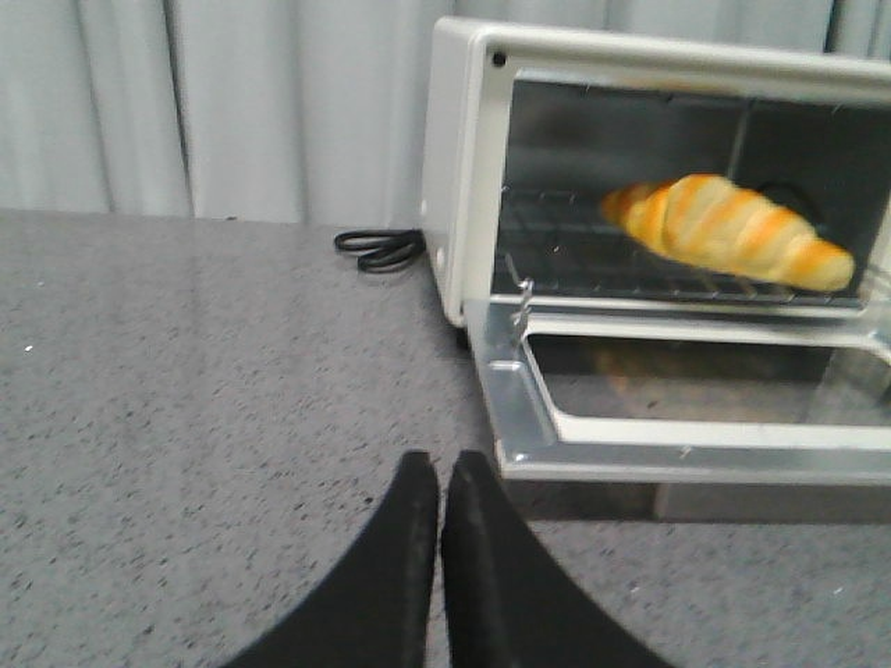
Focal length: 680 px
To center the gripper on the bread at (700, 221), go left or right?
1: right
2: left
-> 1
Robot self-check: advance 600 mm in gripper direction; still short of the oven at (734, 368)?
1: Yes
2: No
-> 2
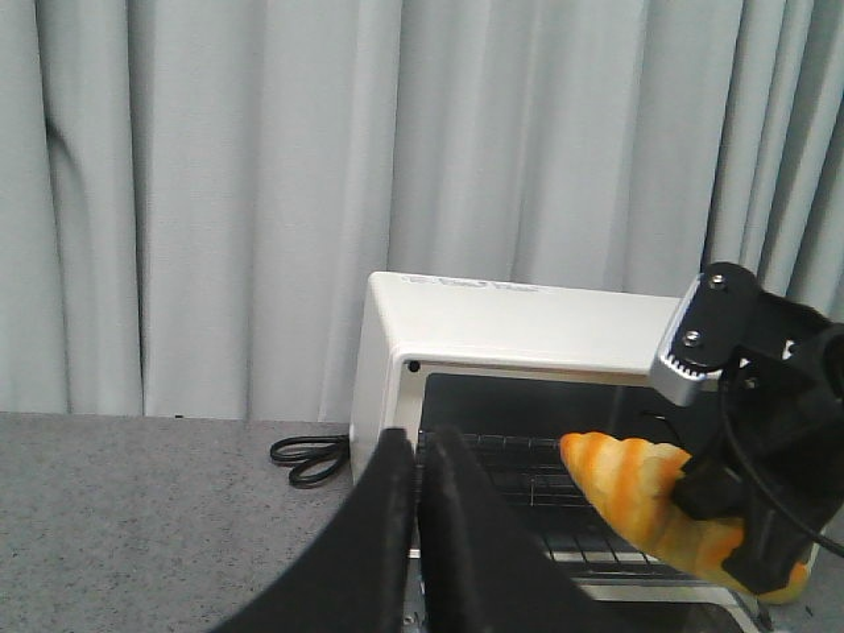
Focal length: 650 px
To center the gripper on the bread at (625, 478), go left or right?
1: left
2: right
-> 2
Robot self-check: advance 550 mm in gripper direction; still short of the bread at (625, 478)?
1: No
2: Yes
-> 1
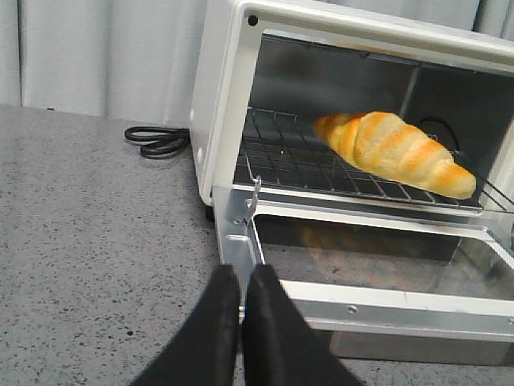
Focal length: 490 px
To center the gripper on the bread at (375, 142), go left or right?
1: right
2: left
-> 1
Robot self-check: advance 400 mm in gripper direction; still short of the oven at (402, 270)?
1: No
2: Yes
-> 1
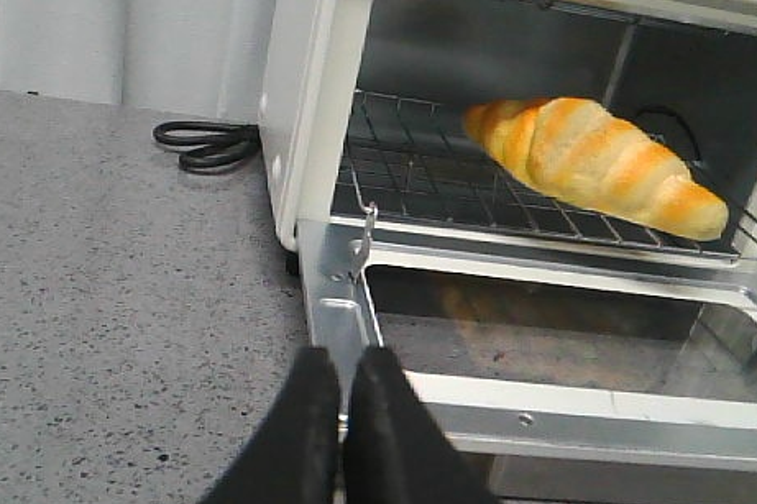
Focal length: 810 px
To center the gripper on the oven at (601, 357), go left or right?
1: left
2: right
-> 2
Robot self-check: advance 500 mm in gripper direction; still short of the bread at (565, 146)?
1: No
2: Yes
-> 1
